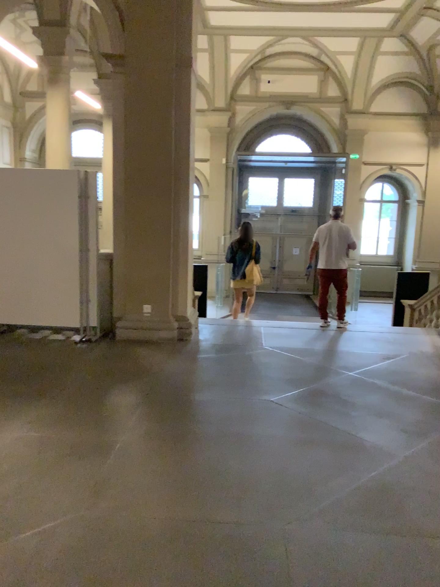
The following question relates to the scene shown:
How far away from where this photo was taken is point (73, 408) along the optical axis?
3.70m

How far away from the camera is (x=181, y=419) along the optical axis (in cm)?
357

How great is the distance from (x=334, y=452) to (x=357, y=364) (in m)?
1.97

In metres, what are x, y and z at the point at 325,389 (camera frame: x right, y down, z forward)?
(0.92, 0.86, 4.27)

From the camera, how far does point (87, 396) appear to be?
3934 millimetres

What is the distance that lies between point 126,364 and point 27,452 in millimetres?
1813

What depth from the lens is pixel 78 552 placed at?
2.16 metres

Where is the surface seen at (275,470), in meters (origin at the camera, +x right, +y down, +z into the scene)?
(0.32, 1.06, 2.90)

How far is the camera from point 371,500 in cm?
263

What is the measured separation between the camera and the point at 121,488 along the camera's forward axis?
2.66 metres

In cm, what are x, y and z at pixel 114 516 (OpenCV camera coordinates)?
(-53, 112, 243)

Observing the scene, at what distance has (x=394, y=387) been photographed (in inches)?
171

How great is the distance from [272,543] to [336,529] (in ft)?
1.14

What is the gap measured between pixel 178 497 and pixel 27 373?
7.71ft

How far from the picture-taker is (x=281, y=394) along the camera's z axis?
4.14 meters

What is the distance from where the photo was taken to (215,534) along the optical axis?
231 cm
